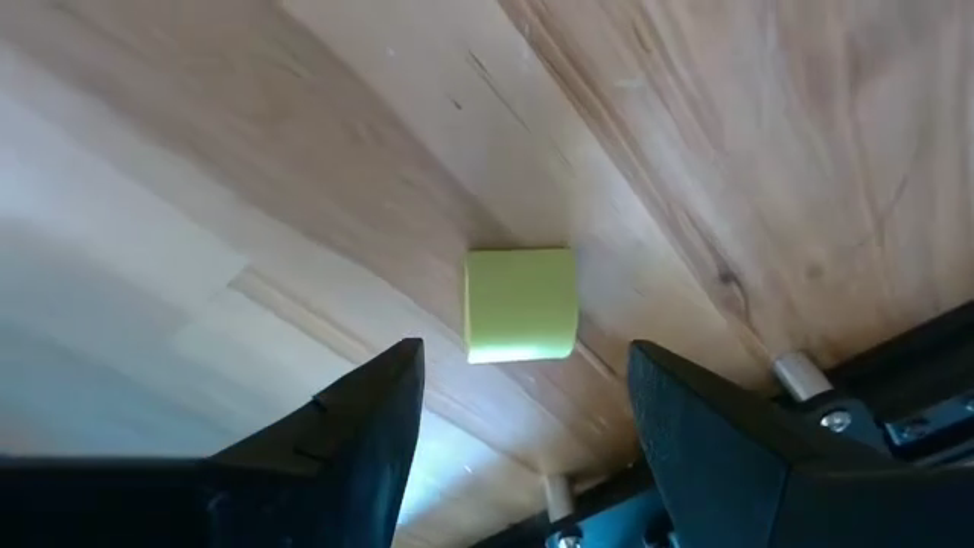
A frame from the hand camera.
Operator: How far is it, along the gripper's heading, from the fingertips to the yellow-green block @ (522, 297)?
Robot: Around 28 mm
